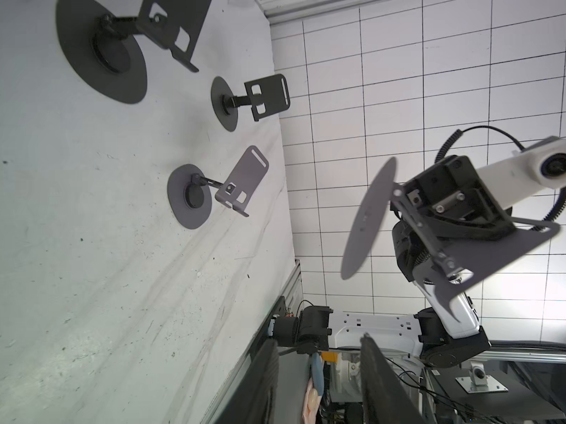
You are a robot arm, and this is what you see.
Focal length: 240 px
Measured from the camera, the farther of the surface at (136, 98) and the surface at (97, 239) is the surface at (136, 98).
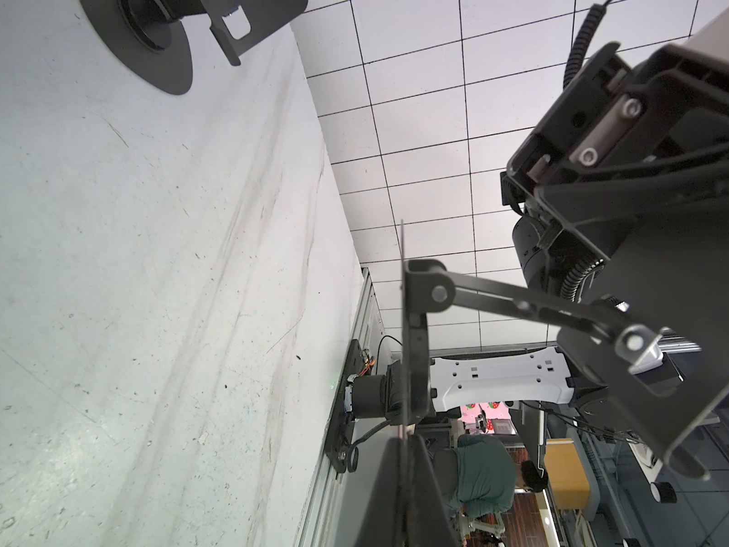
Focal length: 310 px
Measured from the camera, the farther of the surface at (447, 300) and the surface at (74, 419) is the surface at (74, 419).
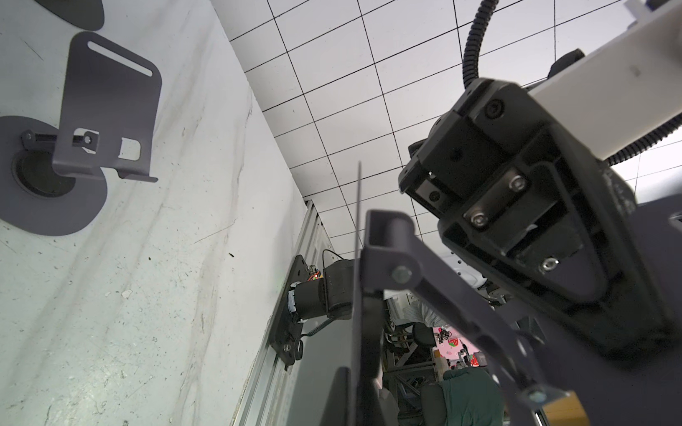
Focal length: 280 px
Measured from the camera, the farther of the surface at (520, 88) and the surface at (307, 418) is the surface at (520, 88).
